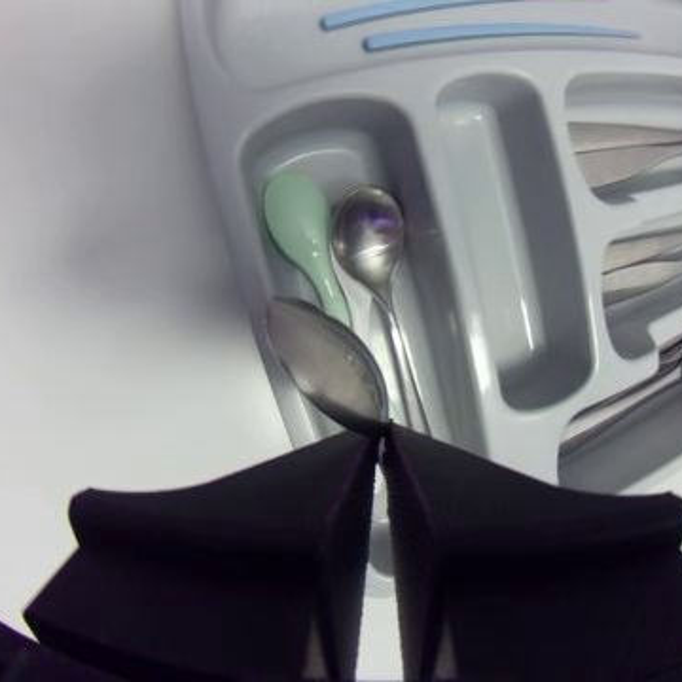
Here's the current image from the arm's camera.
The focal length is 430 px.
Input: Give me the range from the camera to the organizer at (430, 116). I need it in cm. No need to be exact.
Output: 13 cm
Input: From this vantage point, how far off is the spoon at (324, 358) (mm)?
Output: 93 mm
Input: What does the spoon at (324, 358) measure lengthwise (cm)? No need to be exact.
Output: 4 cm
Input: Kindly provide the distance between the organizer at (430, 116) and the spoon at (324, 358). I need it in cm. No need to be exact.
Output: 9 cm
